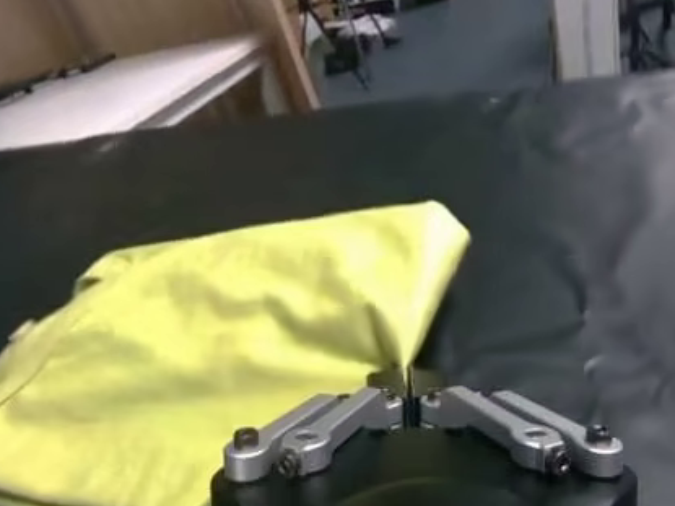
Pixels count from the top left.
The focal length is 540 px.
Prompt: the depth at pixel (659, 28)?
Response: Somewhere near 103.5 in.

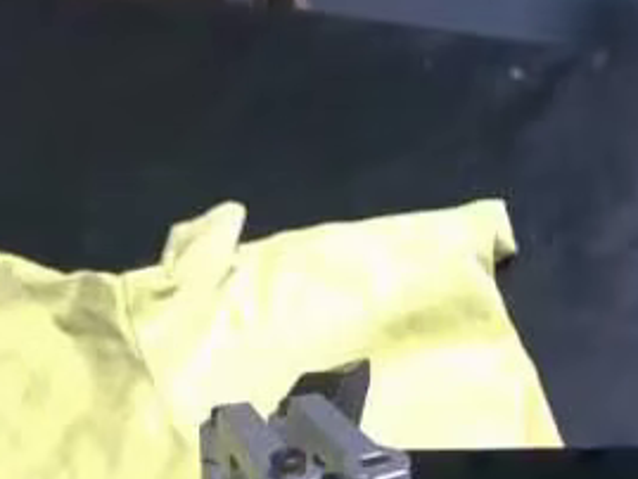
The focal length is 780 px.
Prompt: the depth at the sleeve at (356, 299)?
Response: Somewhere near 12.0 in.

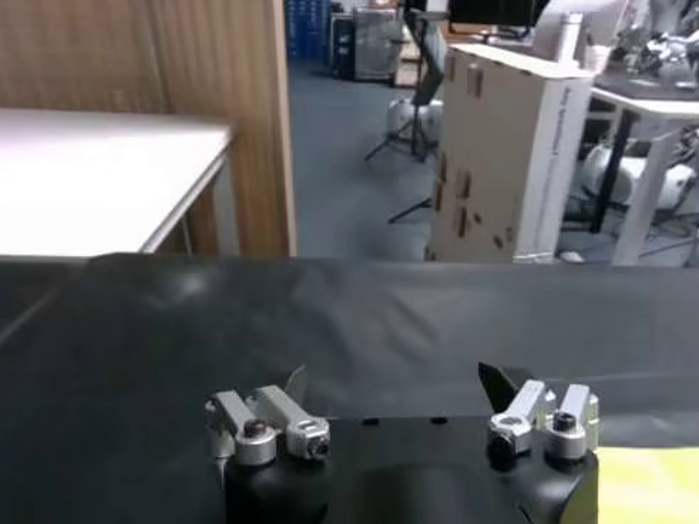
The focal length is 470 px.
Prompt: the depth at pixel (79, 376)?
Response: Somewhere near 12.5 in.

